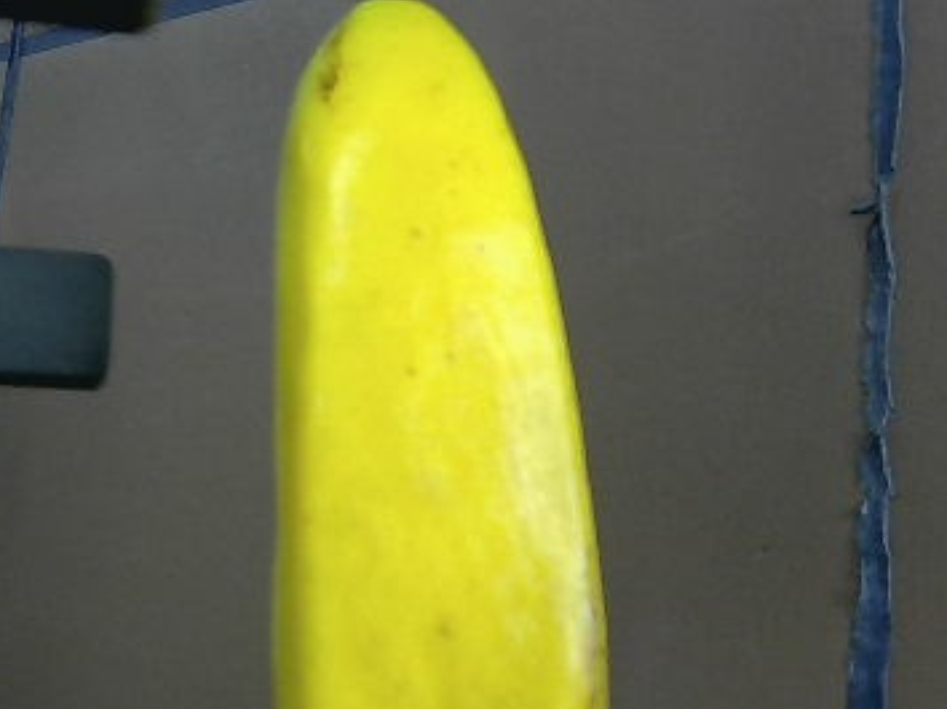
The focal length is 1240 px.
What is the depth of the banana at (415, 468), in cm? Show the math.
True span ≈ 3.0 cm
Edge pixels: (279, 468), (584, 468)
Apparent span = 584 - 279 = 305 px
Distance from the camera = focal length * true span / apparent span = 1240 * 3.0 / 305 = 12.2 cm
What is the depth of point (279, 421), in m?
0.127
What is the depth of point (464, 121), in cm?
13.6
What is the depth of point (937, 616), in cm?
30.1
